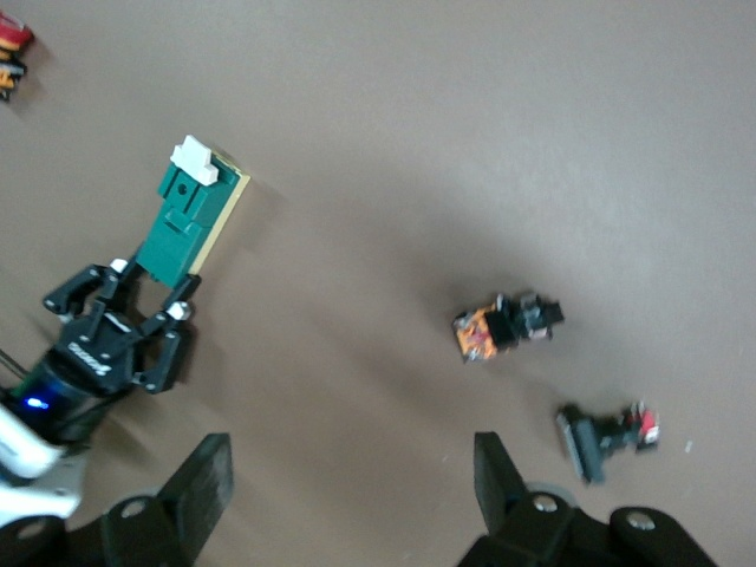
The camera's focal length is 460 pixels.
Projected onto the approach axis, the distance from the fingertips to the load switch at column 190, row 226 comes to 23.3 cm.
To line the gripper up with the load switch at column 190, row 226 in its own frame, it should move 14.8 cm left and 8.3 cm up.
